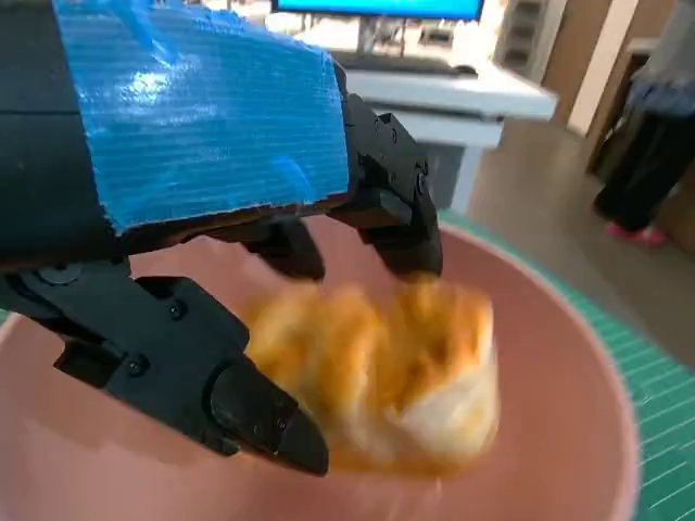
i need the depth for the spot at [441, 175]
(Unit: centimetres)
114.5 centimetres.
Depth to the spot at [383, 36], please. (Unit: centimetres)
121.2 centimetres.
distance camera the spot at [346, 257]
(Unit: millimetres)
242 millimetres.
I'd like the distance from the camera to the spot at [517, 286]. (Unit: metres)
0.189 metres.
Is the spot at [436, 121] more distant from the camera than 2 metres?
No.
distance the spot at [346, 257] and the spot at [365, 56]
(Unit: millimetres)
949 millimetres.
